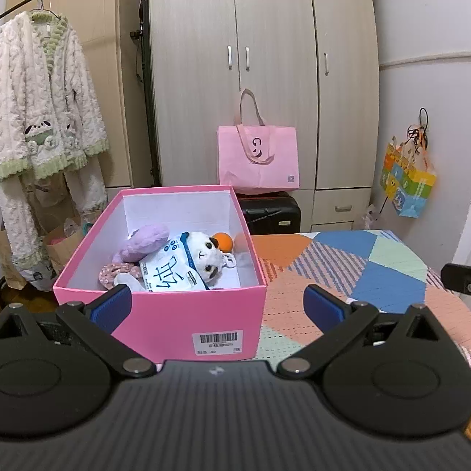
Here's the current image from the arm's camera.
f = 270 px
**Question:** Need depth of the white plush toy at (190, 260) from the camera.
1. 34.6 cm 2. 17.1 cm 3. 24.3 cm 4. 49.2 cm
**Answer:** 1.

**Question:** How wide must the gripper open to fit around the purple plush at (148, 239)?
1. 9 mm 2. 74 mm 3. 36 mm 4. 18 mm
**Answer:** 3.

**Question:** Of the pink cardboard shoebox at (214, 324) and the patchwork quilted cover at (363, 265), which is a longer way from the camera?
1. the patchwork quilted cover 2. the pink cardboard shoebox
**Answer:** 1.

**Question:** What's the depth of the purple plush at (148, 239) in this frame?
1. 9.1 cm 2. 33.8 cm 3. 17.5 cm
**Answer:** 2.

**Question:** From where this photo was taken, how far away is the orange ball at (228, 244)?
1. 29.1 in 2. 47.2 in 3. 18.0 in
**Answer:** 3.

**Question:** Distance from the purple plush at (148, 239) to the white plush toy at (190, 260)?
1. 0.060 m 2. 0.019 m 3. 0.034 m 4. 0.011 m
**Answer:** 1.

